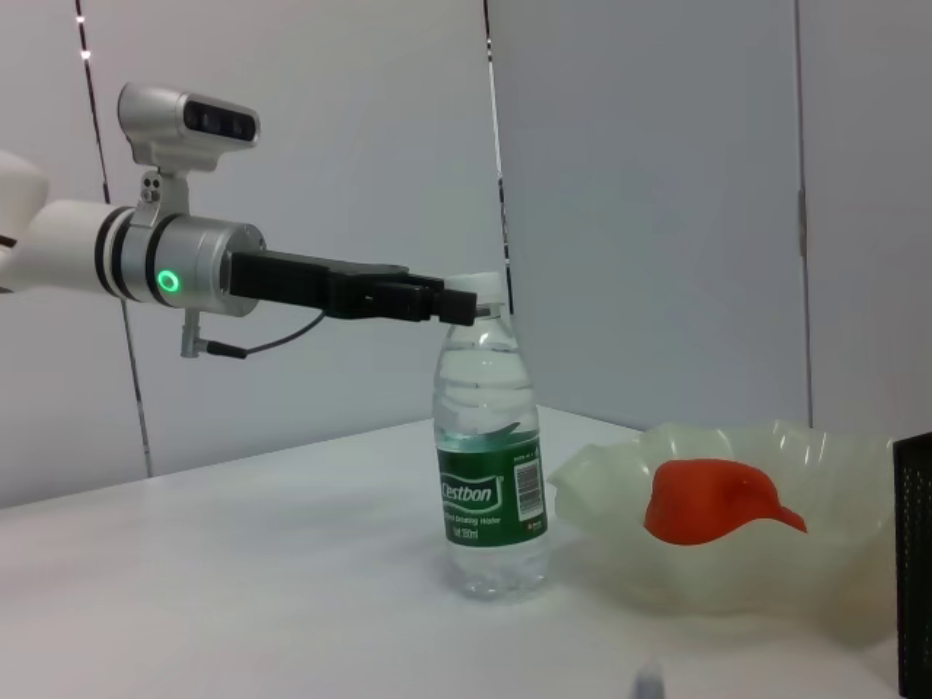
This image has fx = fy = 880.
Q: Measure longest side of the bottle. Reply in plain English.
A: Roughly 17.4 cm.
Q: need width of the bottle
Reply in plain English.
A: I'd put it at 5.8 cm.
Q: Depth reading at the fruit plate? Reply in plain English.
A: I'd say 42.4 cm.
